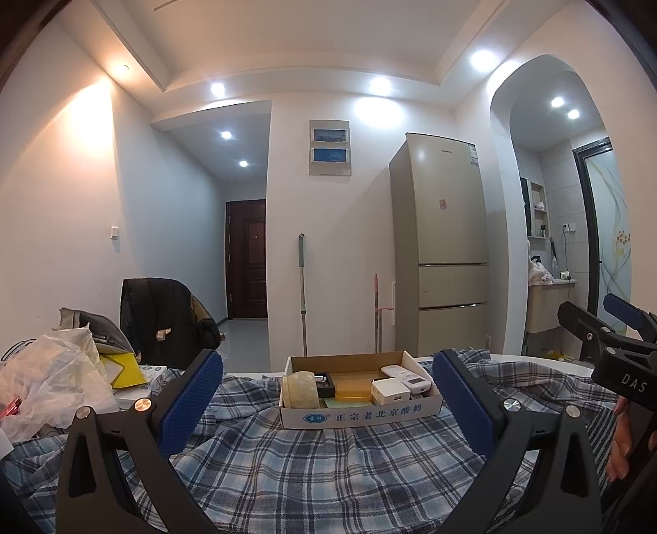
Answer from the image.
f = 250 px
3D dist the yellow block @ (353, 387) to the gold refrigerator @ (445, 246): 1.2 m.
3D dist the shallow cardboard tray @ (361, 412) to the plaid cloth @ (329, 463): 0.1 m.
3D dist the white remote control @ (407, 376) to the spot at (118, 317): 2.1 m.
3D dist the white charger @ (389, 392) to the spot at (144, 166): 2.6 m.
